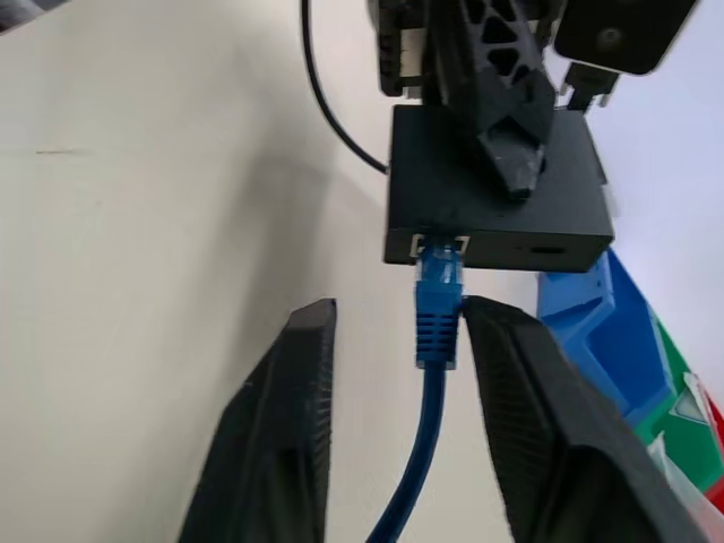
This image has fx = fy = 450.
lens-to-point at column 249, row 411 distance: 6.6 centimetres
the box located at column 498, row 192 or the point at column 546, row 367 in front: the point at column 546, row 367
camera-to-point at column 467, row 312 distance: 9.4 centimetres
